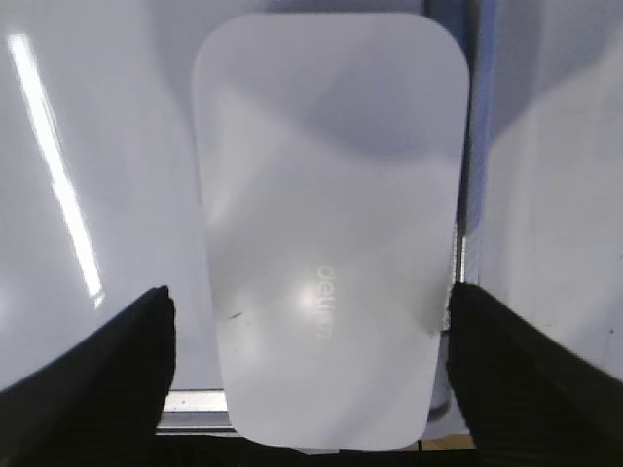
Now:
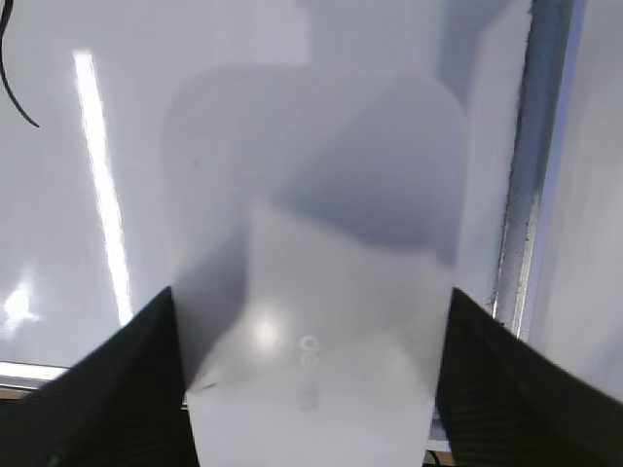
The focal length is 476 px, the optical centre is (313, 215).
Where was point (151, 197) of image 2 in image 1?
out of view
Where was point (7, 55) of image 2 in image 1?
out of view
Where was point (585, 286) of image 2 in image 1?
[585, 185]
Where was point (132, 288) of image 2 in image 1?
out of view
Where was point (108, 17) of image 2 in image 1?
out of view
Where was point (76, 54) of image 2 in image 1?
out of view
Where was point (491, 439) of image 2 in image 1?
on the gripper
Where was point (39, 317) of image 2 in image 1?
out of view
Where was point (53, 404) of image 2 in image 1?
on the gripper
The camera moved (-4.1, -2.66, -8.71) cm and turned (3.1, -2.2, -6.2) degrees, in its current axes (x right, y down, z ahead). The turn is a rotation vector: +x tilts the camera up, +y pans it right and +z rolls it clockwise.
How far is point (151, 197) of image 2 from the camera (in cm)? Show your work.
In image 1: out of view, so can't triangulate
Estimated depth ≈ 25.8 cm
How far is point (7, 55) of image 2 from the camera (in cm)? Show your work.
In image 1: out of view, so can't triangulate
Estimated depth ≈ 24.3 cm
